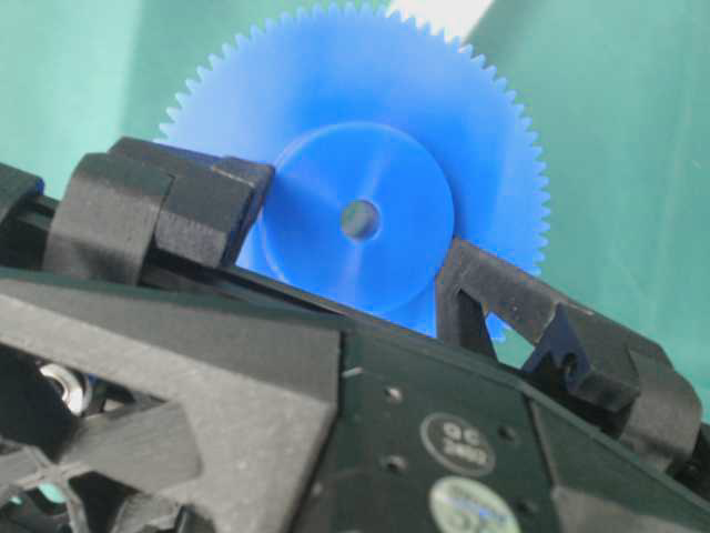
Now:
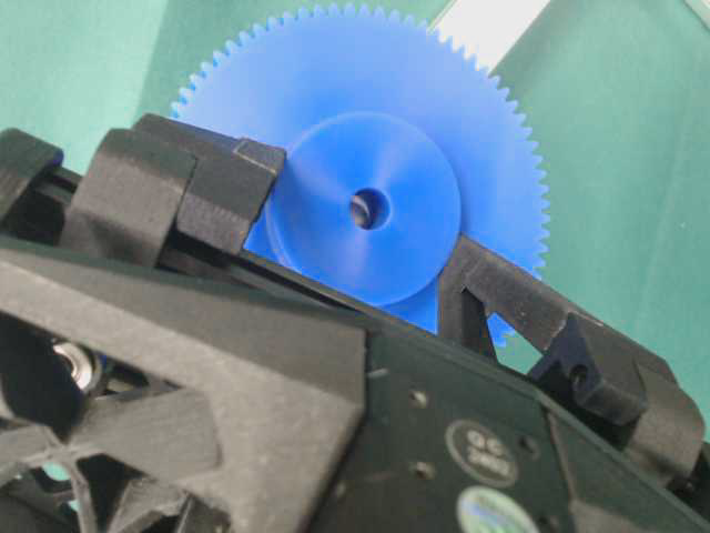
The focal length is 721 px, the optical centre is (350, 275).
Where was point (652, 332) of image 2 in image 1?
[646, 320]
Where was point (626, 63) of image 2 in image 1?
[606, 51]
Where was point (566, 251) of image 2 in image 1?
[554, 243]
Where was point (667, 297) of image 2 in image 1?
[659, 284]
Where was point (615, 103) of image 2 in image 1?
[596, 92]
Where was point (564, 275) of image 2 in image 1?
[553, 268]
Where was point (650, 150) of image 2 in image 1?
[635, 137]
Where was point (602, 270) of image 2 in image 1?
[592, 260]
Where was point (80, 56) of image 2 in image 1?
[62, 77]
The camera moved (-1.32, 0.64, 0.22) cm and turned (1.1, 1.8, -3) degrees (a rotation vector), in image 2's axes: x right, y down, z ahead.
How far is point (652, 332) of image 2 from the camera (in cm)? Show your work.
Match in image 1: (646, 320)
Lens distortion: small
Corrected for the turn = (646, 320) rotated by (-1.1, -1.8, 3) degrees = (617, 348)
Parallax in x = 617 - 652 = -35 px
Pixels from centre = 617 - 350 = 267 px
Depth = (focal length * move right - pixels from centre * move ahead) / parallax = (721 * (-1.32) - 267 * 0.22) / (-35) = (-951.72 - 58.74) / (-35) = -1010.46 / (-35) = 28.9 cm
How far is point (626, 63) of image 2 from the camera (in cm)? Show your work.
Match in image 1: (606, 51)
Lens distortion: small
Corrected for the turn = (606, 51) rotated by (-1.1, -1.8, 3) degrees = (590, 81)
Parallax in x = 590 - 626 = -36 px
Pixels from centre = 590 - 350 = 240 px
Depth = (focal length * move right - pixels from centre * move ahead) / parallax = (721 * (-1.32) - 240 * 0.22) / (-36) = (-951.72 - 52.8) / (-36) = -1004.52 / (-36) = 27.9 cm
